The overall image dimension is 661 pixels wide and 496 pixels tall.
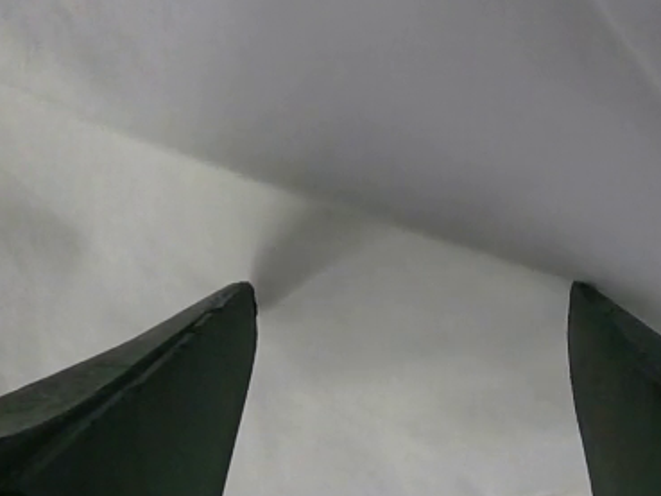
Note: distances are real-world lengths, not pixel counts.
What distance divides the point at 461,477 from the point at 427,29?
12.5 cm

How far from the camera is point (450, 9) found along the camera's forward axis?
132mm

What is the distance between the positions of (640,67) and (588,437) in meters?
0.072

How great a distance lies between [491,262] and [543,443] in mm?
59

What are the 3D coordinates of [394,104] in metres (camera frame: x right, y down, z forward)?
(0.013, -0.030, 0.144)

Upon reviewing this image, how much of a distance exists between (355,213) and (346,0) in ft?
0.153

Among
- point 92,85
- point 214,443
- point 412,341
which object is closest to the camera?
point 214,443

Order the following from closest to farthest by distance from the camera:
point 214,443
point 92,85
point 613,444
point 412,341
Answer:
point 613,444 → point 214,443 → point 92,85 → point 412,341

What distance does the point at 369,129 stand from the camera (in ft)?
0.486

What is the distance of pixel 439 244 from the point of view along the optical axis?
0.523 feet

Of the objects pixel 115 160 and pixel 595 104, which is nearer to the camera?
pixel 595 104

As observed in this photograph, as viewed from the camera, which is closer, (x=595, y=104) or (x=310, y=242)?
(x=595, y=104)

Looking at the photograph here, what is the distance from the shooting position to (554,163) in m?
0.145

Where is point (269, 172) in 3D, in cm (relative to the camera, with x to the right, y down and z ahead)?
(-1.3, -1.7, 15.7)

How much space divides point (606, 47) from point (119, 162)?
0.106m

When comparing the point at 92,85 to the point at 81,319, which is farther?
the point at 81,319

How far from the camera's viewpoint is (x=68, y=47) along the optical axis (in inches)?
5.88

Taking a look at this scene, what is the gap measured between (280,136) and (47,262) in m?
0.067

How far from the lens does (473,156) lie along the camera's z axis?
5.79 inches

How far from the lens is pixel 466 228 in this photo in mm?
156

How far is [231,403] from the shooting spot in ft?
0.448

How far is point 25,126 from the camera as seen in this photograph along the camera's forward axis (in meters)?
0.160

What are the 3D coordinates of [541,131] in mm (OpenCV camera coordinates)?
(44, -24, 142)
